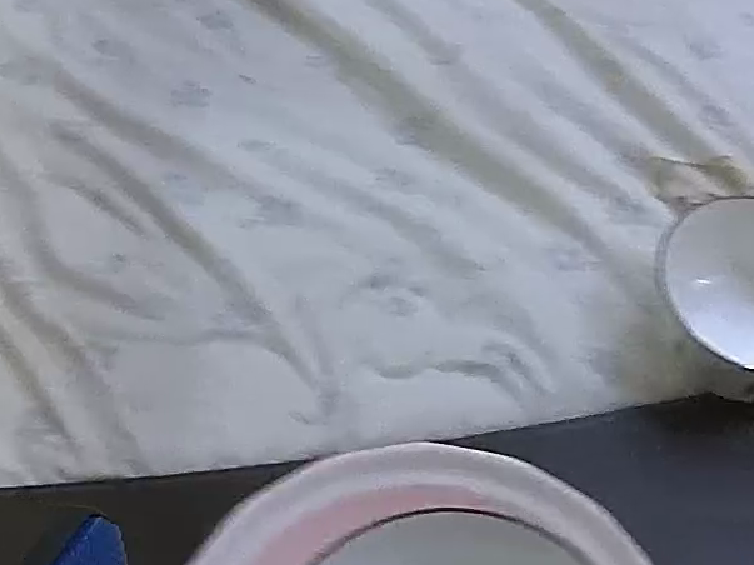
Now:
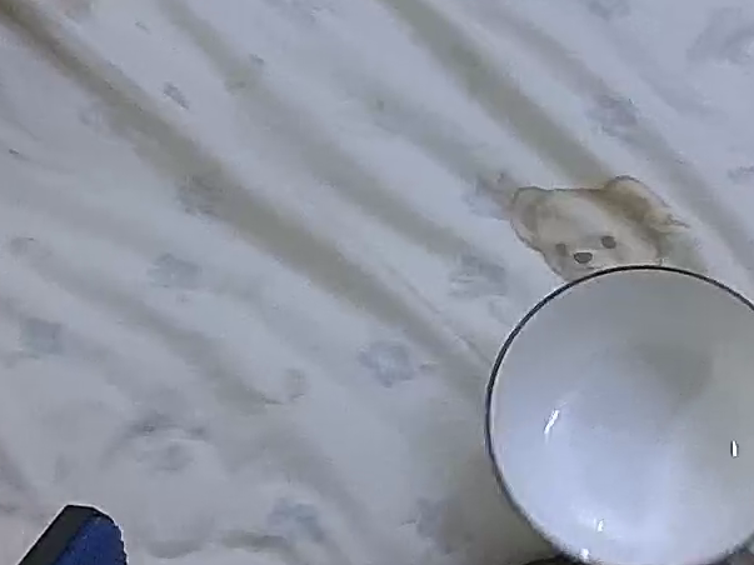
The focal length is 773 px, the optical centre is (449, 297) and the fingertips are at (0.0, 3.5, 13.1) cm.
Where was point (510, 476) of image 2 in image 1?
[682, 308]
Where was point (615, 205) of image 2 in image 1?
[717, 176]
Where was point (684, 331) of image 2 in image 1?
out of view
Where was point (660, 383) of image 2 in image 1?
out of view
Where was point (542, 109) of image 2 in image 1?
[667, 107]
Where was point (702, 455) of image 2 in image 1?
out of view
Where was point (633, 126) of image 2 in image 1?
[728, 127]
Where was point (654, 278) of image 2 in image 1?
out of view
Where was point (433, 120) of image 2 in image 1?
[586, 107]
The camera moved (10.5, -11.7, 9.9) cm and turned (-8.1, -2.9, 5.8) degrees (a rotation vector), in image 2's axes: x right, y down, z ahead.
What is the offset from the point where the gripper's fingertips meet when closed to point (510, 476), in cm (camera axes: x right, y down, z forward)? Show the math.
In image 1: (682, 308)
Lens distortion: small
With the camera's turn undone = (682, 308) rotated by (8.1, 2.9, -5.8) degrees = (722, 171)
Disparity in y = 171 - 476 = -305 px
Pixels from centre = 171 - 297 = -126 px
Depth = (focal length * move down - pixels from centre * move ahead) / disparity = (773 * (-11.7) - (-126) * 9.9) / (-305) = (-9044.1 - (-1247.4)) / (-305) = -7796.7 / (-305) = 25.6 cm
Right of the camera = (x - centre x) * depth / focal length = (510 - 449) * 25.6 / 773 = 2.0 cm
Down from the camera = (y - centre y) * depth / focal length = (476 - 297) * 25.6 / 773 = 5.9 cm
From the fingertips = (right, down, depth) - fingertips = (2.0, 5.9, 25.6) - (0.0, 3.5, 13.1) = (2.0, 2.4, 12.5) cm
Between the fingers? no
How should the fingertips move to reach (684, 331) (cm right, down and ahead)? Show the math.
In image 1: out of view, so can't triangulate
Estimated depth: about 29.3 cm
Right of the camera: about 9.2 cm
Down from the camera: about 1.4 cm
From the fingertips = (right, down, depth) - fingertips = (9.2, 1.4, 29.3) - (0.0, 3.5, 13.1) = (9.2, -2.1, 16.2) cm
Between the fingers? no
